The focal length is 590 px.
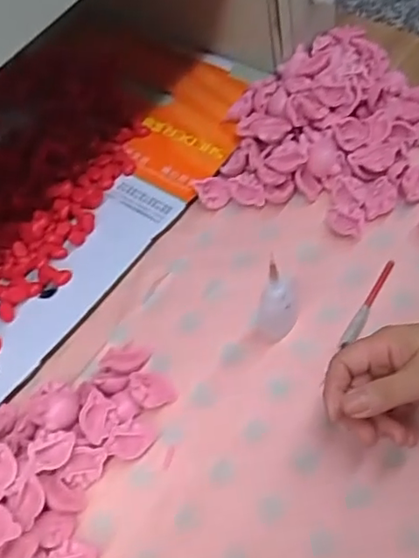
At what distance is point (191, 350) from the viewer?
47.7 centimetres

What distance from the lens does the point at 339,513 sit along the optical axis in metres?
0.403

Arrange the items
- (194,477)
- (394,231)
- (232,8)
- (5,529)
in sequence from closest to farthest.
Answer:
1. (5,529)
2. (194,477)
3. (394,231)
4. (232,8)

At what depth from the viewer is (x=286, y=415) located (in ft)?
1.433

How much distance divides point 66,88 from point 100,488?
407mm

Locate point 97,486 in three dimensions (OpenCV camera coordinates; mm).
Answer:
(-81, 151, 426)

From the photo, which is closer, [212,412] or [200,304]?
[212,412]

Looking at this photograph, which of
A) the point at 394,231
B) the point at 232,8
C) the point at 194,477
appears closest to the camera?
the point at 194,477

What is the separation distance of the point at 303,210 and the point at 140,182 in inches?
6.11

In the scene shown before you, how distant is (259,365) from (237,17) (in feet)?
1.145

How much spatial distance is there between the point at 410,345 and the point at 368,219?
16.3 centimetres

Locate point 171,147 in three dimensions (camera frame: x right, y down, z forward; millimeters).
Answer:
(-36, -127, 588)

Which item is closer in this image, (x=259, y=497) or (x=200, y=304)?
(x=259, y=497)

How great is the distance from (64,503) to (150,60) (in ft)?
1.496

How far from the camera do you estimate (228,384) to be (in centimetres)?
45.2

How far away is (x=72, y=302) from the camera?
20.63 inches

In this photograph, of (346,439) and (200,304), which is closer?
(346,439)

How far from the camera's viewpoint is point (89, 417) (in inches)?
17.43

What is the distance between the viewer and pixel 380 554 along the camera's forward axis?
38.4cm

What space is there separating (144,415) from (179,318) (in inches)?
3.56

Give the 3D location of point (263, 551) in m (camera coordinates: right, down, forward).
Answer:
(0.037, 0.188, 0.398)

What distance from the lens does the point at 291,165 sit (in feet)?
1.723

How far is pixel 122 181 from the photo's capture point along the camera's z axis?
1.879 ft
